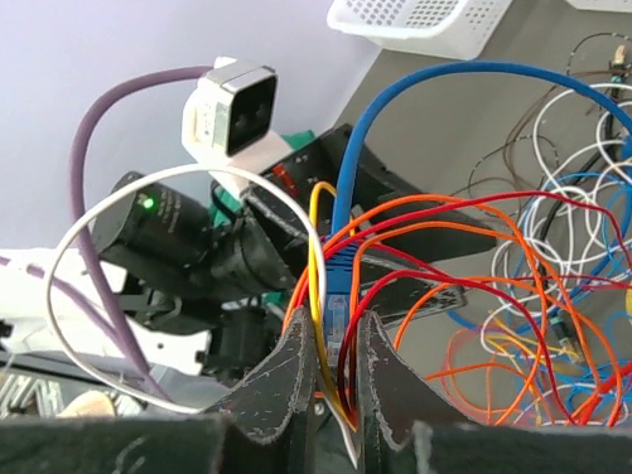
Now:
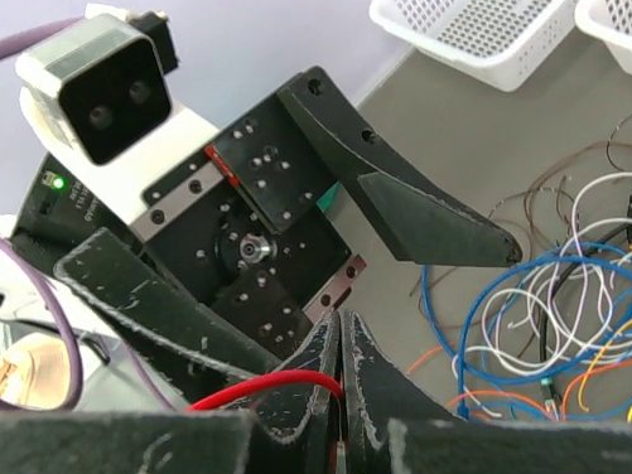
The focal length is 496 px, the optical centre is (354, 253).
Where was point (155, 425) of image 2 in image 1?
on the gripper
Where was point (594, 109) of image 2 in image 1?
[554, 50]
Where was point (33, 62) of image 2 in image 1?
moved
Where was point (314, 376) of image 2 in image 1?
on the gripper
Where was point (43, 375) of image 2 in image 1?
hidden
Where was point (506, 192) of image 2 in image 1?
[485, 150]
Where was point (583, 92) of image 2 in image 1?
[541, 39]
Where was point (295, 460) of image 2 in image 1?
on the gripper
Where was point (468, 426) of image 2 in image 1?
on the gripper
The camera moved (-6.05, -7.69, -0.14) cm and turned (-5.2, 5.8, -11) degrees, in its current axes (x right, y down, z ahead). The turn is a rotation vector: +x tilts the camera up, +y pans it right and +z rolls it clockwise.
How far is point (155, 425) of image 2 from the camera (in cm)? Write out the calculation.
In image 1: it moves with the camera, so can't triangulate
Depth by eye ≈ 3.4 cm
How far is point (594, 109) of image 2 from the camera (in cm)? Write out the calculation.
In image 1: (554, 50)
Lens distortion: small
With the camera's turn undone = (554, 50) rotated by (5.2, -5.8, 11) degrees = (543, 43)
Shift in y = 43 - 109 = -66 px
Pixels from centre = 43 - 253 = -210 px
Depth = (focal length * move down - pixels from centre * move ahead) / shift = (496 * (-7.69) - (-210) * (-0.14)) / (-66) = (-3814.24 - 29.4) / (-66) = -3843.64 / (-66) = 58.2 cm
